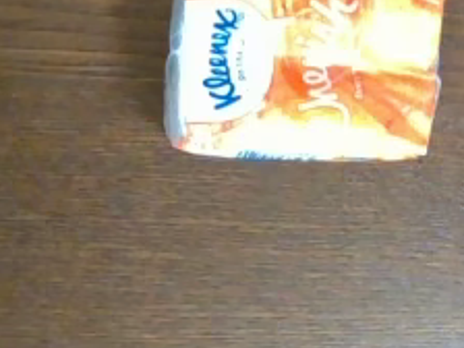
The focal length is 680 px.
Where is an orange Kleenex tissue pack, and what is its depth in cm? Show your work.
Pixel: (303, 59)
Edges: (171, 53), (437, 77)
Apparent size = √((437 − 171)² + (77 − 53)²) = 267 px
Physical size ≈ 7.7 cm
Depth = focal length × physical size ÷ apparent size = 680 × 7.7 ÷ 267 = 19.6 cm
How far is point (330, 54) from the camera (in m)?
0.19
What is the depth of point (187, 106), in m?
0.19
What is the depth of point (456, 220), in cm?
22.1
